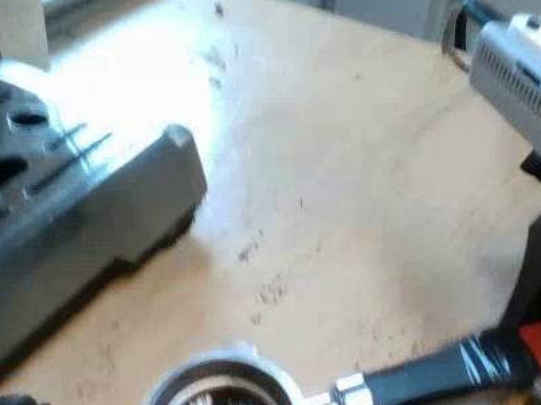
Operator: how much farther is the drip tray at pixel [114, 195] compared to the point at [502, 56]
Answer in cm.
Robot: 6.0 cm
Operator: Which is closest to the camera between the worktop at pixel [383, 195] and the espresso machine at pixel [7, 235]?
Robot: The espresso machine
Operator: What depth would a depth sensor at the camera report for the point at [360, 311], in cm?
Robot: 39.4 cm
